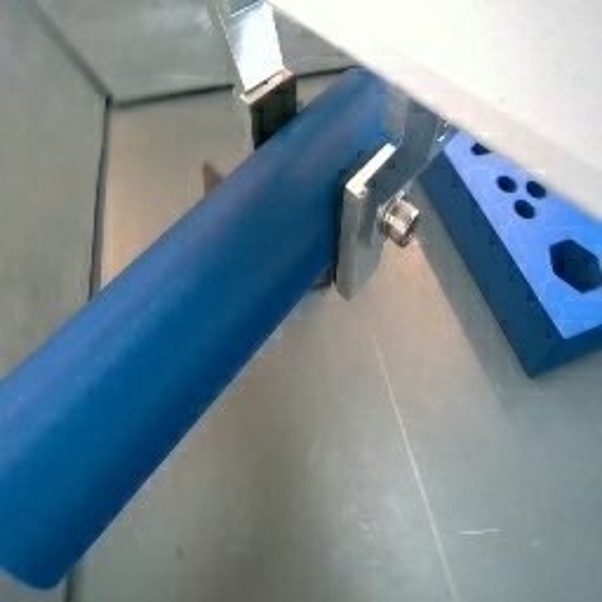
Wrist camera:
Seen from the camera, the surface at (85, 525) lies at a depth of 0.088 meters.
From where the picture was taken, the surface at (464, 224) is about 0.355 meters away.
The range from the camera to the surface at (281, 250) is 0.109 meters.
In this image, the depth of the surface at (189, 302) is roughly 0.098 meters.
